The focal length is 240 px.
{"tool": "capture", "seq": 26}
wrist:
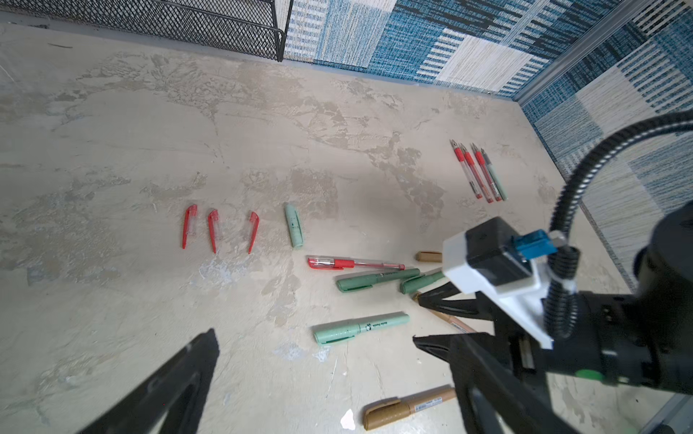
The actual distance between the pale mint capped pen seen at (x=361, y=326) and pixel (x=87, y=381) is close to two hundred seventy-two millimetres.
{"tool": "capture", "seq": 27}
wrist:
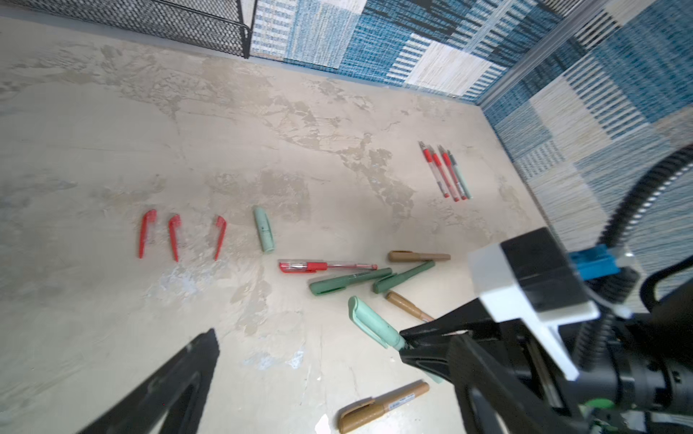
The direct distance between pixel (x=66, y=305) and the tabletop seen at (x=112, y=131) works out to one hundred ninety-two millimetres.
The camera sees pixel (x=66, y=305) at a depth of two hundred twenty-four millimetres.
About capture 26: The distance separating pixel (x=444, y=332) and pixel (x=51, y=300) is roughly four hundred fifty-eight millimetres.
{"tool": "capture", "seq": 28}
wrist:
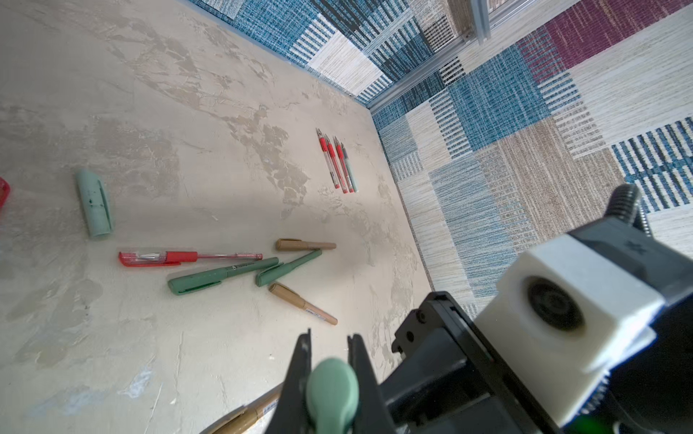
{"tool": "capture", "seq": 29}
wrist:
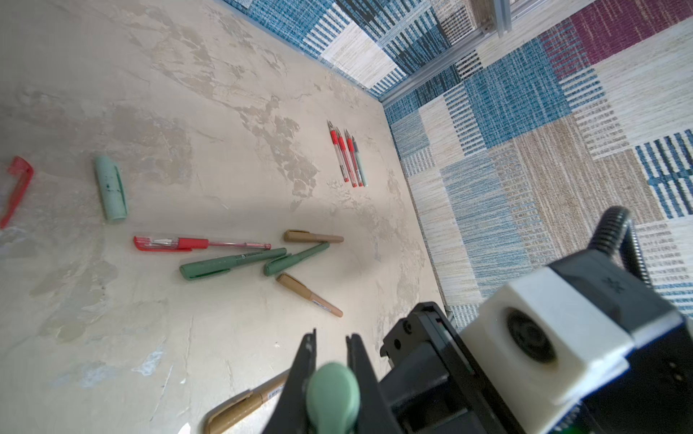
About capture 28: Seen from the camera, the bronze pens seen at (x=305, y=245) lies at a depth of three hundred ninety-six millimetres.
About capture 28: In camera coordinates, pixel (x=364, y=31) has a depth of six hundred nine millimetres.
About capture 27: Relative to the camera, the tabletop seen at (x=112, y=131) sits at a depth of three hundred one millimetres.
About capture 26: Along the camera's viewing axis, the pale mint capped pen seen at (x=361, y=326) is three hundred seven millimetres out.
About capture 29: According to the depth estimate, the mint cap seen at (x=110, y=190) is two hundred twenty millimetres from the camera.
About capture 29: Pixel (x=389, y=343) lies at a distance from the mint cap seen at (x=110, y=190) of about two hundred seventy millimetres.
